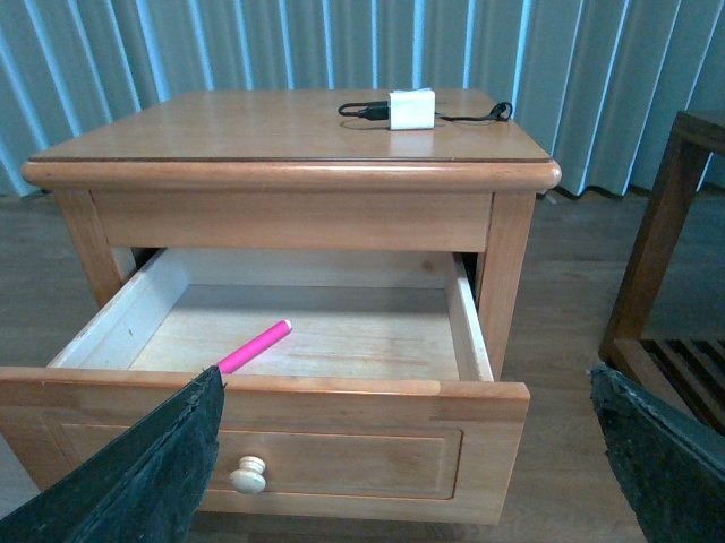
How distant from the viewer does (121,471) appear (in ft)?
0.22

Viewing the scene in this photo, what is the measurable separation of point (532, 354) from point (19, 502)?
2.878ft

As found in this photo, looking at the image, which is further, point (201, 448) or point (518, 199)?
point (518, 199)

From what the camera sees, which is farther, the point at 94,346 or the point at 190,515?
the point at 94,346

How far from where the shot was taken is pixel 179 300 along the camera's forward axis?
54.9 centimetres

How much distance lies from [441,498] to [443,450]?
0.06 m

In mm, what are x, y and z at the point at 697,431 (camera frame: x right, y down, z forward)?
(57, 26, 76)

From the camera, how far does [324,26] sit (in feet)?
4.43

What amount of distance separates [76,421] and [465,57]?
1421 millimetres

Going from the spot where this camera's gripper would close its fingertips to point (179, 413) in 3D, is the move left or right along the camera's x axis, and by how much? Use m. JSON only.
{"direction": "left", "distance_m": 0.041}

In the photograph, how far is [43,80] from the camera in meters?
1.42

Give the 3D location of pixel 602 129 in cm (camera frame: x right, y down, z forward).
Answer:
(79.5, -49.3, 149.0)

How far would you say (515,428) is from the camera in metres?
0.29

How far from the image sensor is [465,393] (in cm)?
27.8

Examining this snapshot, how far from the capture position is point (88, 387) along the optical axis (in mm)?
294

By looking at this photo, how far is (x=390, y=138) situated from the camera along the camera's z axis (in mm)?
443

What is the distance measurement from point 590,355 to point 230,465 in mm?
773

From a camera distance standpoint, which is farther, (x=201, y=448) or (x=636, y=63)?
(x=636, y=63)

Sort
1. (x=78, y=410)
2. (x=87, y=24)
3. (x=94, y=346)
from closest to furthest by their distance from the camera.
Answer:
(x=78, y=410), (x=94, y=346), (x=87, y=24)

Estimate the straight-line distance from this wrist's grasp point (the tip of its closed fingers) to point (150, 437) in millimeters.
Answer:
51

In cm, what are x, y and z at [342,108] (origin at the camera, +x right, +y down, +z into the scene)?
(-2.3, -19.3, 51.1)

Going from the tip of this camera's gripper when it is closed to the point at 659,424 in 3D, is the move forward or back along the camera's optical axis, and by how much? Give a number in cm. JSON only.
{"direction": "back", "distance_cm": 2.2}

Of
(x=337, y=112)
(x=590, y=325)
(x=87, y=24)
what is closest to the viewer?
(x=337, y=112)

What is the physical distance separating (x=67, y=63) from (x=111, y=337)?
139.6 cm

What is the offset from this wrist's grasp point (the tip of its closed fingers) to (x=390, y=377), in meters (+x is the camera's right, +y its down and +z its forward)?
(0.018, 0.074, 0.332)

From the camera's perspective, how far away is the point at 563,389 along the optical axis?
0.80m

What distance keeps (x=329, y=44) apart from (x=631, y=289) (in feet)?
3.63
